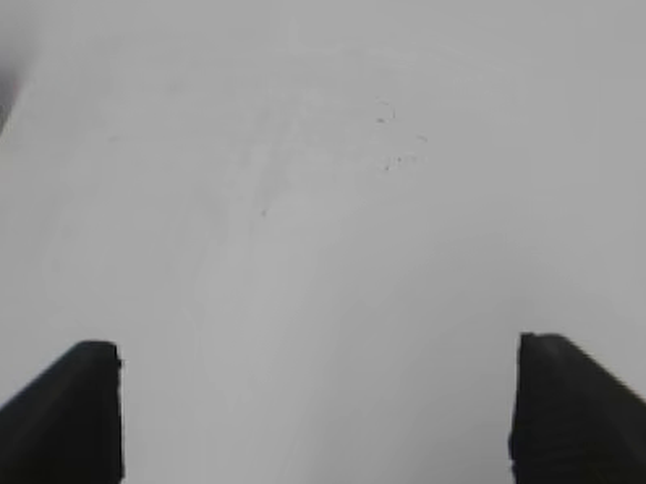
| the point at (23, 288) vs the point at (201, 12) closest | the point at (23, 288) |
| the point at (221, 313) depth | 378 mm |
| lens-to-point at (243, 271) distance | 393 mm |
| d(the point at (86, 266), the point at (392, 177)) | 165 mm |
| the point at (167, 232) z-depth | 409 mm |
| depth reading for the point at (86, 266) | 398 mm |
